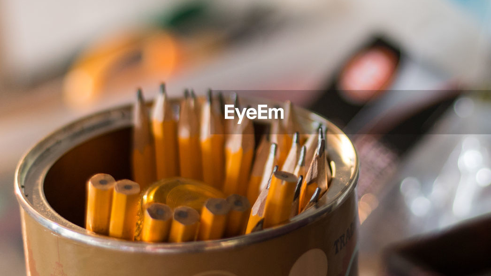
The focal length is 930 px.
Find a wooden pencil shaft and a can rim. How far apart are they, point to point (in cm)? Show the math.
Wooden pencil shaft: pixel (99, 203), depth ≈ 26.0 cm
Can rim: pixel (108, 242), depth ≈ 24.7 cm
Offset in the image plane ≈ 1.1 cm
Depth offset = 26.0 − 24.7 = 1.3 cm
Total distance = √(offset in the image plane² + depth offset²) = √(1.1² + 1.3²) = 1.7 cm
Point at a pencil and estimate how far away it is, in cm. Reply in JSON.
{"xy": [212, 144], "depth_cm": 30.0}
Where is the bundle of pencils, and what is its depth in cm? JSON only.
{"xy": [214, 164], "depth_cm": 30.6}
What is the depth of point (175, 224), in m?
0.25
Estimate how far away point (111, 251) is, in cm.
24.8
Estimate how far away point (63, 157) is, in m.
0.29
